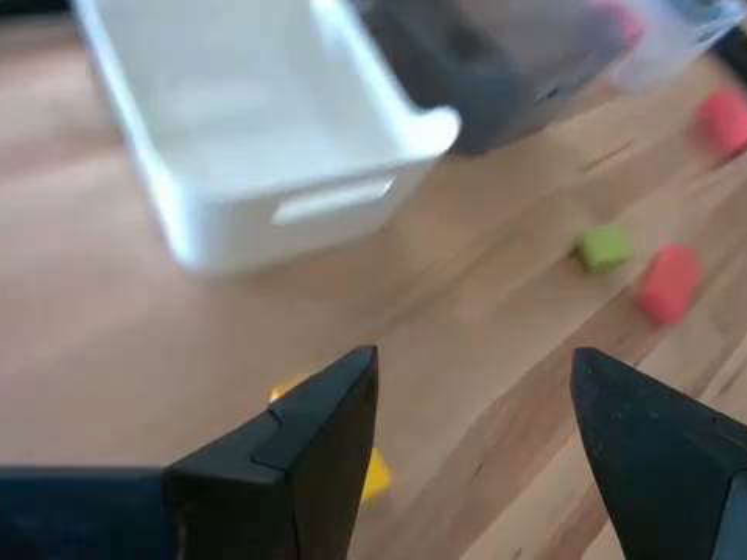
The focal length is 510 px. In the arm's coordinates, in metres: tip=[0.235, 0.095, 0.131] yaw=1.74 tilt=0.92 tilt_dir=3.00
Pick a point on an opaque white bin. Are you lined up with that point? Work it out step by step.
Opaque white bin: pixel (287, 147)
Where the gripper would land if lowered vertically: (338, 477)
Gap right in the image ≈ -0.050 m
Gap up in the image ≈ 0.185 m
Image right, in the arm's axes = (cos(yaw), sin(yaw)) = (cos(1.74), sin(1.74)) = (-0.168, 0.986)
Image up, in the arm's axes = (-sin(yaw), cos(yaw)) = (-0.986, -0.168)
Move = gap right · image right + gap up · image up = -0.050 · (-0.168, 0.986) + 0.185 · (-0.986, -0.168) = (-0.174, -0.080) m
Goal = tip + move = (0.235, 0.095) + (-0.174, -0.080) = (0.061, 0.015) m
Distance to move = √((-0.174)² + (-0.080)²) = 0.192 m
Lined up (within 0.02 m)? 0.192 ≥ 0.02, so no
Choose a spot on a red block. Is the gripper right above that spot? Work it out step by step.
Red block: pixel (674, 269)
Where the gripper would land if lowered vertically: (338, 477)
Gap right in the image ≈ 0.233 m
Gap up in the image ≈ 0.155 m
Image right, in the arm's axes = (cos(yaw), sin(yaw)) = (cos(1.74), sin(1.74)) = (-0.168, 0.986)
Image up, in the arm's axes = (-sin(yaw), cos(yaw)) = (-0.986, -0.168)
Move = gap right · image right + gap up · image up = 0.233 · (-0.168, 0.986) + 0.155 · (-0.986, -0.168) = (-0.192, 0.204) m
Goal = tip + move = (0.235, 0.095) + (-0.192, 0.204) = (0.043, 0.299) m
Distance to move = √((-0.192)² + 0.204²) = 0.280 m
Lined up (within 0.02 m)? 0.280 ≥ 0.02, so no
